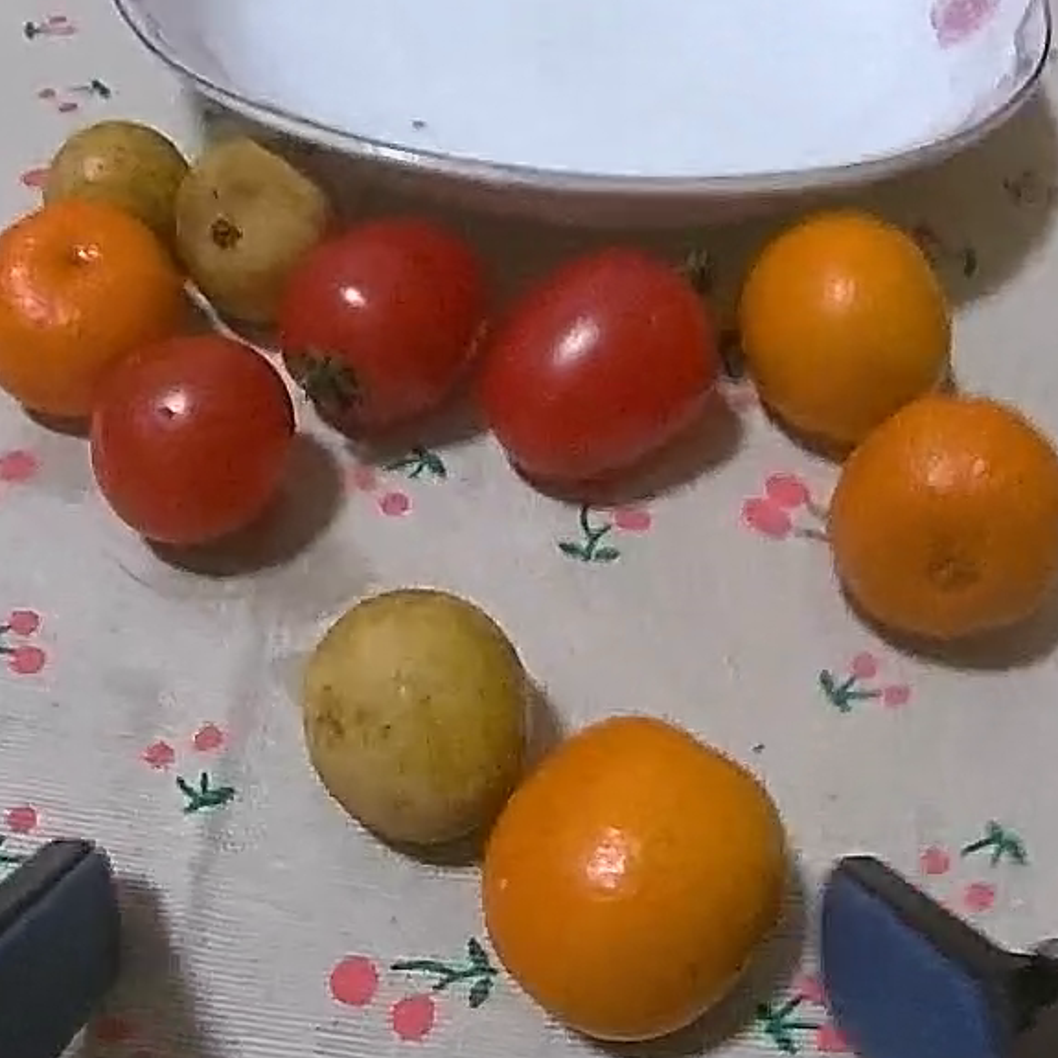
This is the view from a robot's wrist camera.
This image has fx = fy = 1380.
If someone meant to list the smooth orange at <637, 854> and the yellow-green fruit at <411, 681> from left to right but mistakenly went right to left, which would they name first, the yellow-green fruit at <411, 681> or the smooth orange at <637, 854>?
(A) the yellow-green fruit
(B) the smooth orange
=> B
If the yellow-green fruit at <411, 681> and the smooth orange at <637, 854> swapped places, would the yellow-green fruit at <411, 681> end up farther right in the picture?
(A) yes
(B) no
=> A
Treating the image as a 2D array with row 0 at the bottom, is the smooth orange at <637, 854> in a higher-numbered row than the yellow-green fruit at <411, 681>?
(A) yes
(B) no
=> B
